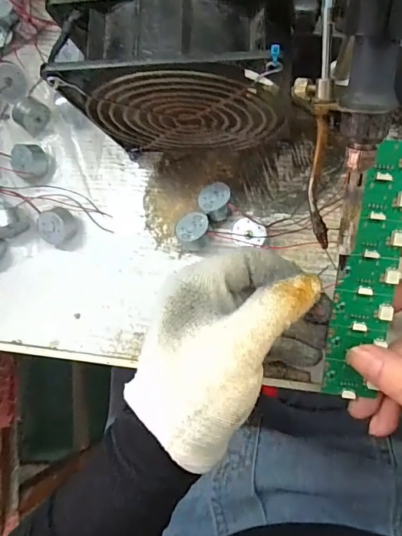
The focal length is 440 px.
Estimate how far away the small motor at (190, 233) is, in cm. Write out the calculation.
Edge pixels: (192, 211), (192, 249)
Physical size ≈ 2.6 cm
Apparent size = 249 - 211 = 38 px
Depth = focal length * physical size / apparent size = 440 * 2.6 / 38 = 30.1 cm
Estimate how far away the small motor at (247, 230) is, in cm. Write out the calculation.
Edge pixels: (231, 232), (267, 232)
Physical size ≈ 2.4 cm
Apparent size = 267 - 231 = 36 px
Depth = focal length * physical size / apparent size = 440 * 2.4 / 36 = 29.3 cm
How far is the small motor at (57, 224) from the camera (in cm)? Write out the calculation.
Edge pixels: (37, 227), (79, 227)
Physical size ≈ 3.0 cm
Apparent size = 79 - 37 = 42 px
Depth = focal length * physical size / apparent size = 440 * 3.0 / 42 = 31.4 cm
